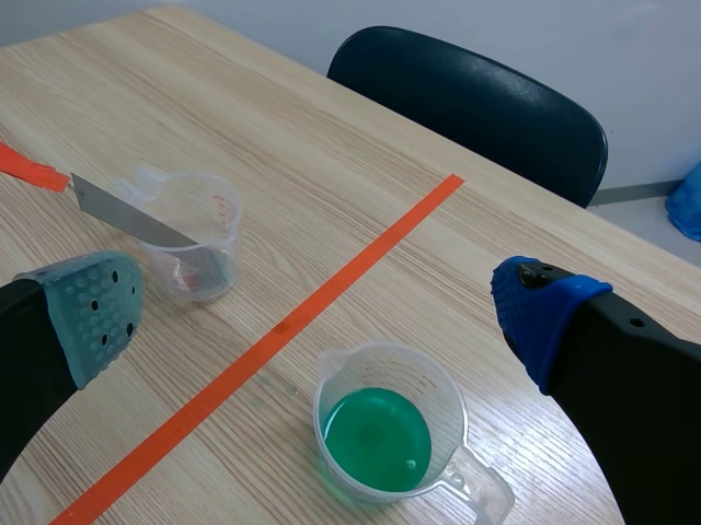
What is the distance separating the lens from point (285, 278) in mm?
420

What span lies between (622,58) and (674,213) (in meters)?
0.84

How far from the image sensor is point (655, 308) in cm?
44.4

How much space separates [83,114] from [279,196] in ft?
0.98

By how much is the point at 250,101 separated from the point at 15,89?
31.2 centimetres

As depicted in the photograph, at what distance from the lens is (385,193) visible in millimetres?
515

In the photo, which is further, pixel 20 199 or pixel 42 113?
pixel 42 113

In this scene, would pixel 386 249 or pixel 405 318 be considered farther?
pixel 386 249

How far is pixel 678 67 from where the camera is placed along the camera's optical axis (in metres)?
1.24

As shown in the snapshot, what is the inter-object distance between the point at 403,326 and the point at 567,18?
3.358ft

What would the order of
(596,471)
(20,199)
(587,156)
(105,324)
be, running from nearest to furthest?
1. (105,324)
2. (596,471)
3. (20,199)
4. (587,156)

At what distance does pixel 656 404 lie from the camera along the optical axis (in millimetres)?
67

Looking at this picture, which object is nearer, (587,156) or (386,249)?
(386,249)

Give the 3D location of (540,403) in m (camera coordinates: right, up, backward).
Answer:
(0.157, -0.123, -0.364)

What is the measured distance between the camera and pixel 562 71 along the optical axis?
115.5cm

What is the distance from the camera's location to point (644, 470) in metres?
0.07

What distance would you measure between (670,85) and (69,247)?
160.5cm

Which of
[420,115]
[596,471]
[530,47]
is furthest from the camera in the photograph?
[530,47]

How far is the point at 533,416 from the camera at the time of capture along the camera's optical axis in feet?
1.17

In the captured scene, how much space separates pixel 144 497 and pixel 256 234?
0.25m

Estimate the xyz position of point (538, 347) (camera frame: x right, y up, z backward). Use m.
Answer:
(0.041, -0.020, -0.097)

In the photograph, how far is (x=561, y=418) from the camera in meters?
0.36

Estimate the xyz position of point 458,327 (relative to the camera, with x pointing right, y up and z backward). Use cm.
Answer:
(9.5, -6.4, -40.4)
